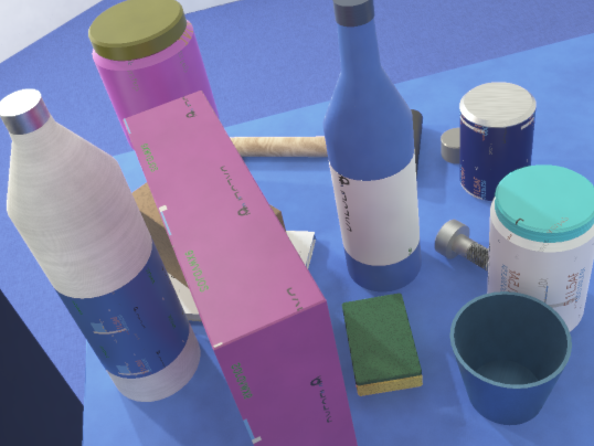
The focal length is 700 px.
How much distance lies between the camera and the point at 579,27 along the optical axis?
2.376 m

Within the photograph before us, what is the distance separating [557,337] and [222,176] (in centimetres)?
31.5

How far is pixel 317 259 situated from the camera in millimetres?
739

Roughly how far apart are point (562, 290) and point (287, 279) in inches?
12.86

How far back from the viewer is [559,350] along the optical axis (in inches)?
21.73

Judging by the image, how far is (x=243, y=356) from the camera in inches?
12.84

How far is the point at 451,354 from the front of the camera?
633mm

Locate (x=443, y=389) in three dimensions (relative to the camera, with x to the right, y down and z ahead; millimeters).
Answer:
(127, 144, 610)

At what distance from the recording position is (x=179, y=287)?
72.6 cm

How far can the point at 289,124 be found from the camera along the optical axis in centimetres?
91.4

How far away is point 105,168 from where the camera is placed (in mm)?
504

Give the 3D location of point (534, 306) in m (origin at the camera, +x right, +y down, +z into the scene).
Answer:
(0.192, 0.067, 0.567)

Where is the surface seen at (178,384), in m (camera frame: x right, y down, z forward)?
(-0.110, 0.150, 0.648)

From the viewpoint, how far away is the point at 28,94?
0.467m

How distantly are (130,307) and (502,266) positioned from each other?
30.8cm
